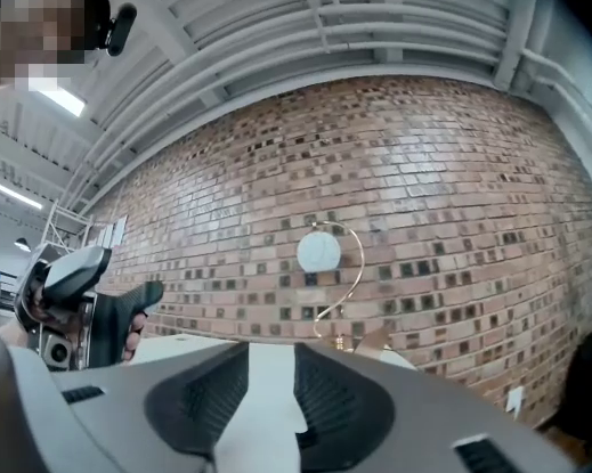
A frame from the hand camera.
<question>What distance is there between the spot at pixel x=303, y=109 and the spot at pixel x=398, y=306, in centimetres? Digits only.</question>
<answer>117</answer>
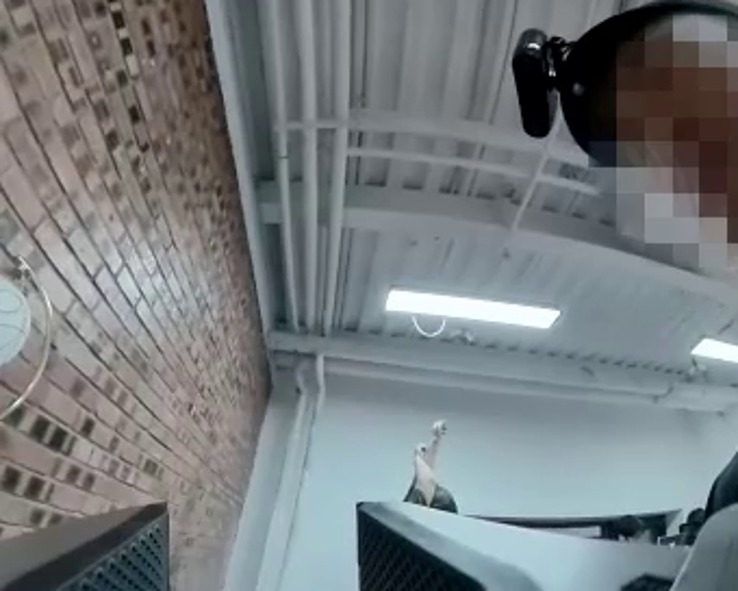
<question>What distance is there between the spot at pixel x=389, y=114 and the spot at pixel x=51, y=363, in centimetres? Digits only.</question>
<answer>192</answer>
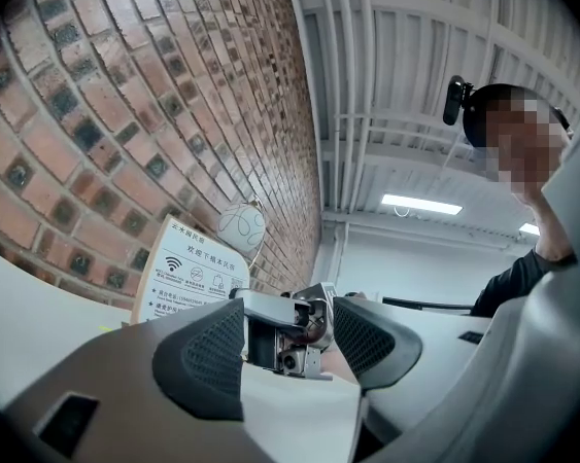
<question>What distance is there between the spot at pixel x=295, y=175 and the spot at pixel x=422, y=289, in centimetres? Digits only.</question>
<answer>328</answer>
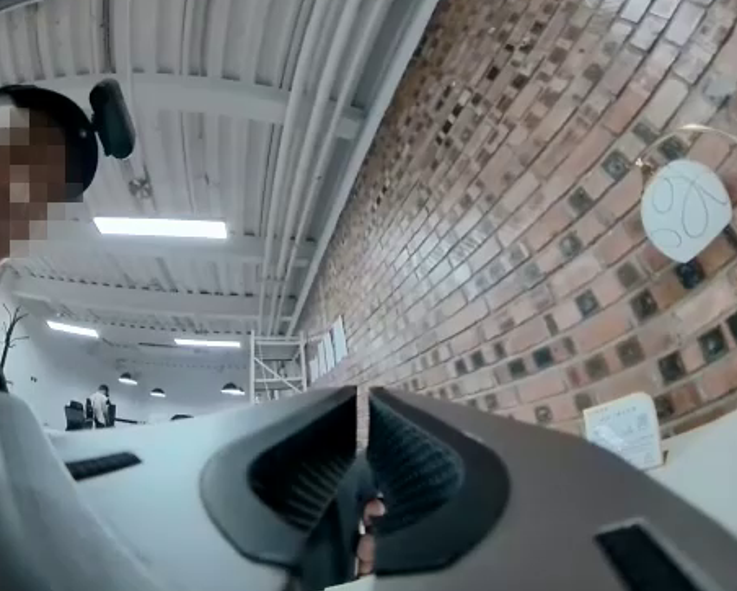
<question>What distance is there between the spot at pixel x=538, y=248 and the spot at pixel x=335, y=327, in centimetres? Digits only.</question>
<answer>155</answer>
